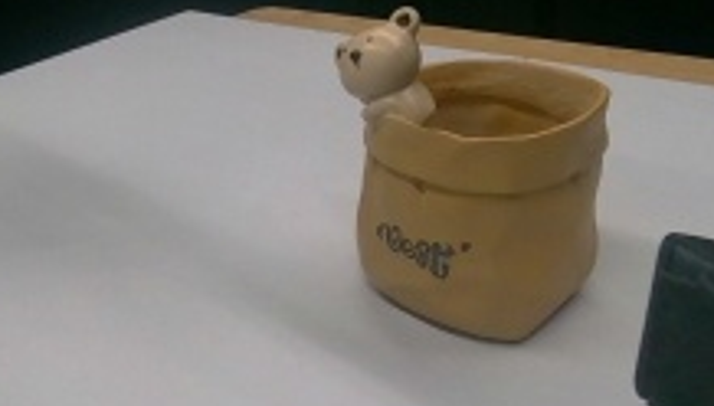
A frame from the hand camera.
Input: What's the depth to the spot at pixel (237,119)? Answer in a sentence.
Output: Along the camera's viewing axis, the spot at pixel (237,119) is 47.2 cm out.
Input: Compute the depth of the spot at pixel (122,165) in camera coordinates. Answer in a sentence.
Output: The image puts the spot at pixel (122,165) at a depth of 41.8 cm.
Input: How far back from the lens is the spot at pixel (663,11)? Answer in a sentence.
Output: Looking through the camera, the spot at pixel (663,11) is about 173.1 cm away.
